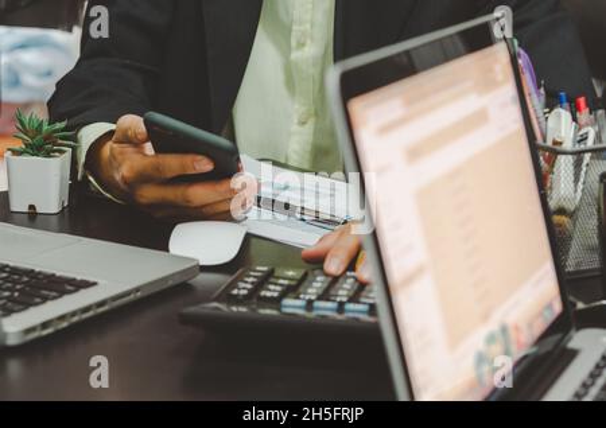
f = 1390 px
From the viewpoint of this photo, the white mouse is 150 cm away.
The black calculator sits 126 cm from the camera.
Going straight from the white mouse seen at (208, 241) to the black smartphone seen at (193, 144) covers 11 cm.
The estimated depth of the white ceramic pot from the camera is 164 cm.
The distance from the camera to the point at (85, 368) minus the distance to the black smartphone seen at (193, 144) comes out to -29 cm.
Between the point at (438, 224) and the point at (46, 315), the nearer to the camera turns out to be the point at (438, 224).
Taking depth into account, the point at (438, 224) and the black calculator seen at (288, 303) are 24 cm apart.
